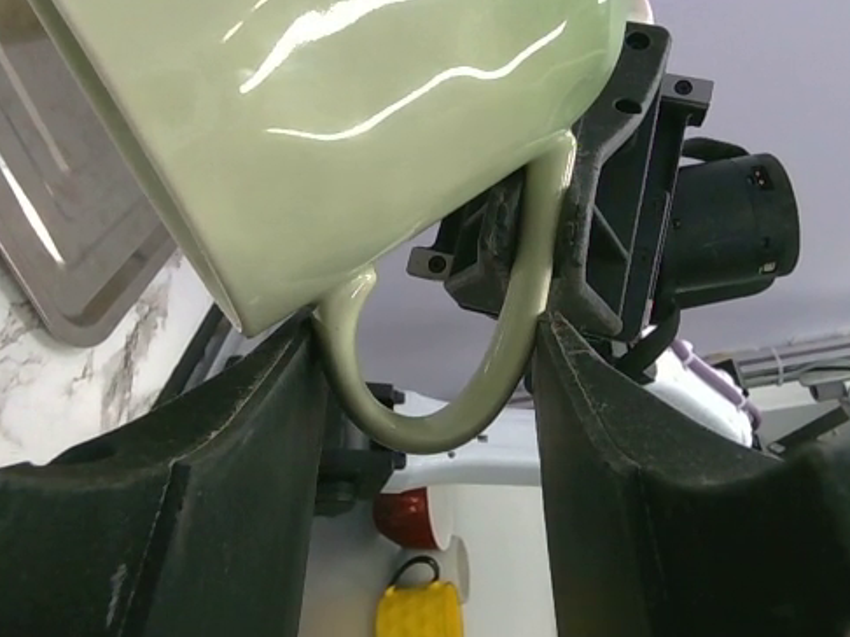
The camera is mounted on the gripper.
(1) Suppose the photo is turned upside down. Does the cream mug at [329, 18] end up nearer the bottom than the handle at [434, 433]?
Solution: yes
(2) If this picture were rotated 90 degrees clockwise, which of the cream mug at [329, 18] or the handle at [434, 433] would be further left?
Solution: the handle
